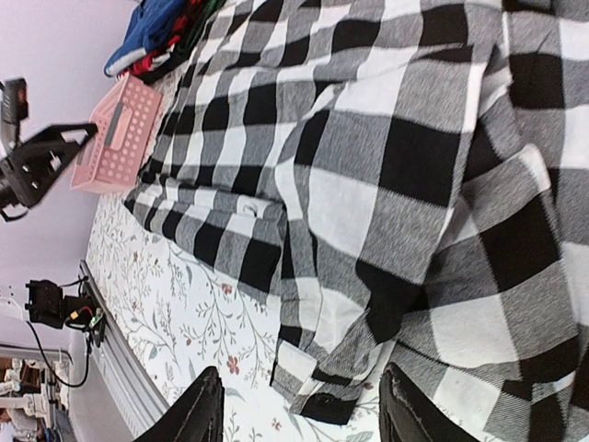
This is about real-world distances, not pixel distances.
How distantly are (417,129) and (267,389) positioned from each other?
0.220 metres

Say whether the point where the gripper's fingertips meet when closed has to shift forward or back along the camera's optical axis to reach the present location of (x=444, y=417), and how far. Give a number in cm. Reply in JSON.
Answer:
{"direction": "back", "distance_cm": 3.5}

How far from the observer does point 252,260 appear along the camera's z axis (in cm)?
24.6

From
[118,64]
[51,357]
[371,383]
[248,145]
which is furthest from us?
[51,357]

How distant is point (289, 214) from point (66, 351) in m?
0.909

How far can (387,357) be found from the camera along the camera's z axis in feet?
0.550

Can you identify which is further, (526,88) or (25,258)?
(25,258)

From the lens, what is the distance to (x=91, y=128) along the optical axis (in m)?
0.342

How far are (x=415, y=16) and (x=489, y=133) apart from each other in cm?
13.2

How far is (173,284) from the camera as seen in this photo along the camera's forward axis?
0.353m

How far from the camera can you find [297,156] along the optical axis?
7.57 inches

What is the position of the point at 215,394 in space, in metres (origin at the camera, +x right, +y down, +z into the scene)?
(-0.025, 0.055, 0.086)

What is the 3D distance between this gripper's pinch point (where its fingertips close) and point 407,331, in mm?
92

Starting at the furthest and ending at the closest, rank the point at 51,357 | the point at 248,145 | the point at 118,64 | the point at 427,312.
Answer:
1. the point at 51,357
2. the point at 118,64
3. the point at 248,145
4. the point at 427,312

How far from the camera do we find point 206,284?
30.8cm

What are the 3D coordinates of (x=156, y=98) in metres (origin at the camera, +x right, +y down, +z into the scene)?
(-0.260, -0.225, 0.519)

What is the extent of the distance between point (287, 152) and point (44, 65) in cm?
76.3

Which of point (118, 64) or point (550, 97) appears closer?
point (550, 97)

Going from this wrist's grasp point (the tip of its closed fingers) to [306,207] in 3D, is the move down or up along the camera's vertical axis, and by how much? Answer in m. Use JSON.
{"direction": "up", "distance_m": 0.059}

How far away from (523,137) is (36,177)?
1.378ft

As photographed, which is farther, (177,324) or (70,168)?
(70,168)

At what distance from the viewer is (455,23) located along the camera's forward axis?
0.179 meters

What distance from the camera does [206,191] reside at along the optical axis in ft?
1.020

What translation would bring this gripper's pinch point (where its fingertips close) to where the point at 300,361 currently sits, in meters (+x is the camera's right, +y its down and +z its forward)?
(0.002, 0.043, 0.102)

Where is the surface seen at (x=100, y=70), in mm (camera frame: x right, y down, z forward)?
(-507, -386, 643)

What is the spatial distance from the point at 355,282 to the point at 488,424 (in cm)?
11.2

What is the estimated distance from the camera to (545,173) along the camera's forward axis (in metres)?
0.123
